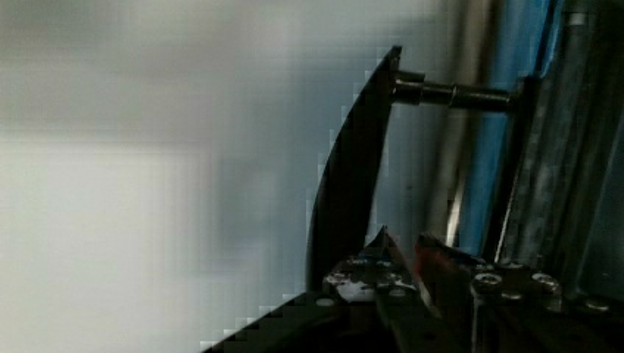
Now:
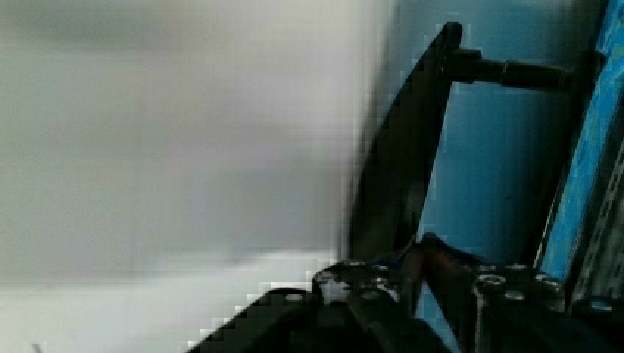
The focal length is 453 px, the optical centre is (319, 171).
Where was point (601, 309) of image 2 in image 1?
on the gripper
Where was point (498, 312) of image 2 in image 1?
on the gripper
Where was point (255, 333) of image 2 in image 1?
on the gripper
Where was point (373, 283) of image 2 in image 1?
on the gripper
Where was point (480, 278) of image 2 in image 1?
on the gripper
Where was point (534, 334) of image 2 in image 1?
on the gripper
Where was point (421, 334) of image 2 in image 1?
on the gripper
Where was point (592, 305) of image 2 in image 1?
on the gripper
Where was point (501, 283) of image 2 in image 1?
on the gripper
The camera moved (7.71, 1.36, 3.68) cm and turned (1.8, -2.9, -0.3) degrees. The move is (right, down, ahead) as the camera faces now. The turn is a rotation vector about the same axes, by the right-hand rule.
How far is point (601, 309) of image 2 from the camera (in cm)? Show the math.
In image 1: it moves with the camera, so can't triangulate
Depth ~ 10.7 cm
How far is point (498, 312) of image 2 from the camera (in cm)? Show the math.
In image 1: it moves with the camera, so can't triangulate
Depth ~ 11.4 cm
